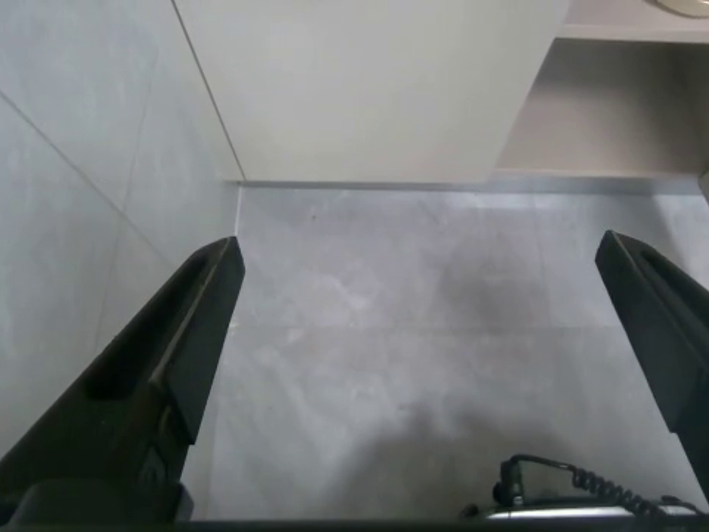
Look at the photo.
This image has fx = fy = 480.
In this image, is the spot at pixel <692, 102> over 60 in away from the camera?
no

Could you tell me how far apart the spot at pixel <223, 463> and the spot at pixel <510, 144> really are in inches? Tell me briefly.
Straight line: 27.2 in.

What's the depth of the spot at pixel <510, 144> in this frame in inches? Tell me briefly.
Roughly 31.5 in from the viewpoint.

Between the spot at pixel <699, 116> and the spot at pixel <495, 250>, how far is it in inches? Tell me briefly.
Around 16.5 in, point to point.

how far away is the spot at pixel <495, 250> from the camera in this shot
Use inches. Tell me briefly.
The spot at pixel <495, 250> sits about 34.6 in away.

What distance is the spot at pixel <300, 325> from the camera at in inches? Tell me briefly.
Estimated at 32.5 in.

